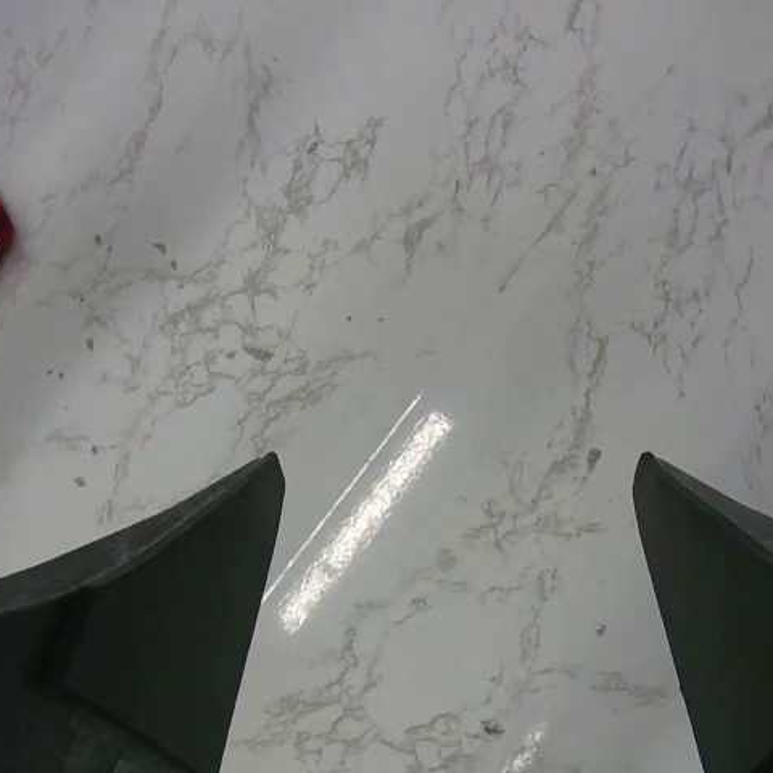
Seen from the camera, the marble lies at a depth of 41.3 centimetres.
